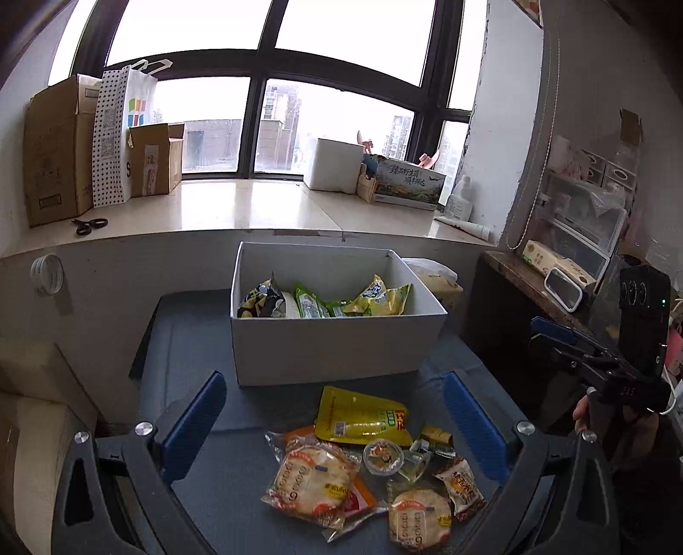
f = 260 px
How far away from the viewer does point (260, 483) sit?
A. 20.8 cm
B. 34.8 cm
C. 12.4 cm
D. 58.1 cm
A.
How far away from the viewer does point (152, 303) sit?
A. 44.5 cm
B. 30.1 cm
A.
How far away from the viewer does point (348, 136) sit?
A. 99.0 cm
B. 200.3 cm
A.
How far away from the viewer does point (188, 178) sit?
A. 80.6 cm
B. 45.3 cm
A.
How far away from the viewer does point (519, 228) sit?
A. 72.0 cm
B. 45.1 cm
A.
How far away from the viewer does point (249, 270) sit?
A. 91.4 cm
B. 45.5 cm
B.
